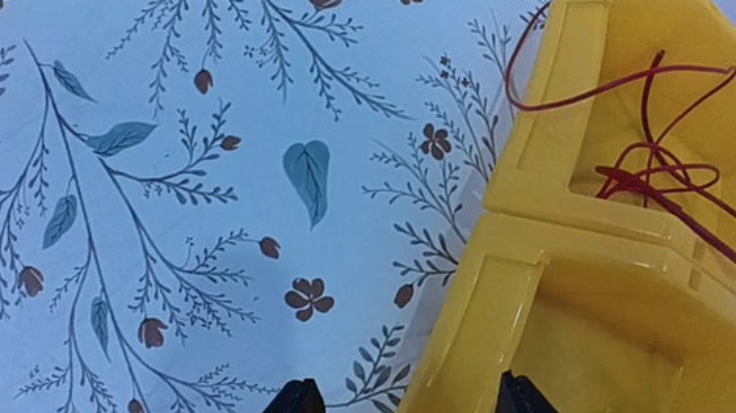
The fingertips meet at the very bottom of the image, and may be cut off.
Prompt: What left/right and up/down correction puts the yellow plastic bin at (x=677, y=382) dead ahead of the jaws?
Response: Right: 15.3 cm, down: 10.3 cm

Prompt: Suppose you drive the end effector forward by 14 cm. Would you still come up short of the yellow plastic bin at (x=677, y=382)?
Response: No

